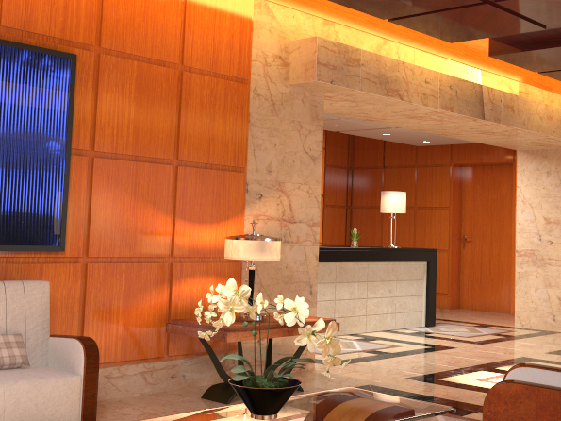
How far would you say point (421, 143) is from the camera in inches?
564

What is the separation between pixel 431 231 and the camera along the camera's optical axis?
15.7m

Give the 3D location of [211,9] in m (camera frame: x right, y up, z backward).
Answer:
(-0.60, 1.74, -7.23)

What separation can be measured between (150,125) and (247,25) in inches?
56.5

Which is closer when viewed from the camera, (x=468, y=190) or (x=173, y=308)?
(x=173, y=308)

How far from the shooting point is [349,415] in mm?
3925

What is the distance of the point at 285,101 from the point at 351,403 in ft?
14.0

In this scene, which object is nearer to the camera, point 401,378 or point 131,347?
point 131,347

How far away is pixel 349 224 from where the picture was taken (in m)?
17.1

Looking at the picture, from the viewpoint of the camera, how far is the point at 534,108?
10728 mm

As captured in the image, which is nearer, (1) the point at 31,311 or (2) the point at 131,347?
(1) the point at 31,311

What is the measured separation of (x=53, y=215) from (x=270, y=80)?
2580 mm

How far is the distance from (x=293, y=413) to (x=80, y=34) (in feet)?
12.0

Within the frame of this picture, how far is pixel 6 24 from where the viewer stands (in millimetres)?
5914

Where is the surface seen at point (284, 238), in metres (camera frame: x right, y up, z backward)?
(0.04, -0.26, -7.96)

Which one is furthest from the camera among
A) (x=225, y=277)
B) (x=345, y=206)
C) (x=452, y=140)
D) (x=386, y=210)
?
(x=345, y=206)

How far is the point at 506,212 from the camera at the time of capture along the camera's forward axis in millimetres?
14948

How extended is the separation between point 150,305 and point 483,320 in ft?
26.4

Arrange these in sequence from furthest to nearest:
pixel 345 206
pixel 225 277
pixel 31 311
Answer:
pixel 345 206 > pixel 225 277 > pixel 31 311

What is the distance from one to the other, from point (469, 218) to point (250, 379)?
12287mm

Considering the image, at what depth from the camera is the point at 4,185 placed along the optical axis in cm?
588

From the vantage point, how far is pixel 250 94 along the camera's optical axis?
7625 mm

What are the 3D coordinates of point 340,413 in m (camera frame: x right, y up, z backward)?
(0.28, -0.95, -3.96)
